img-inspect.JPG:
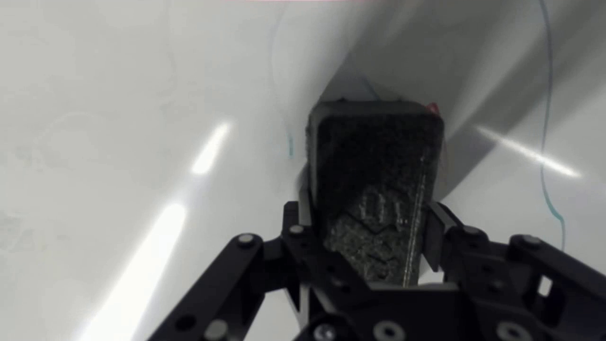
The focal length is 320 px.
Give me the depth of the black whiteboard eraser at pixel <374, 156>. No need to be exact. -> 127mm
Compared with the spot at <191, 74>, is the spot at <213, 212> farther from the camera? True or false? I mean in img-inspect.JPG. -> True
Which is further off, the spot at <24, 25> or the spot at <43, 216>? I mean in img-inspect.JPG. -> The spot at <43, 216>
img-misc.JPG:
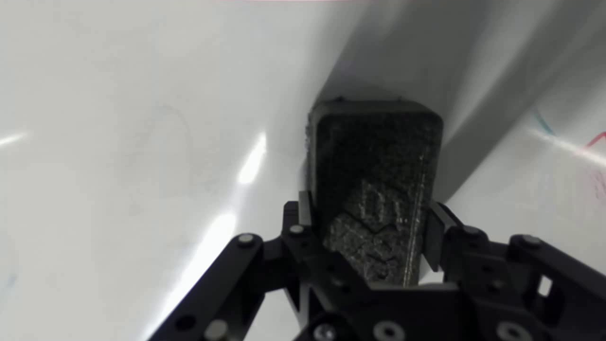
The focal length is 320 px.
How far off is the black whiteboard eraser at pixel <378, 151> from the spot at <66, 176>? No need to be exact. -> 158mm
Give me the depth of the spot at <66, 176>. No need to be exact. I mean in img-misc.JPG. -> 168mm
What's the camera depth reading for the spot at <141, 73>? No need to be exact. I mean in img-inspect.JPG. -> 141mm
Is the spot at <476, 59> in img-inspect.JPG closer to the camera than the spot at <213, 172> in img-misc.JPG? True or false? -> True
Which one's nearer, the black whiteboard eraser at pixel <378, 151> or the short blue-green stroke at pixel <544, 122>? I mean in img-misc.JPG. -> The black whiteboard eraser
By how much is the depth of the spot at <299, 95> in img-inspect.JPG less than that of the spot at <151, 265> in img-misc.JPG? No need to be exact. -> 42mm
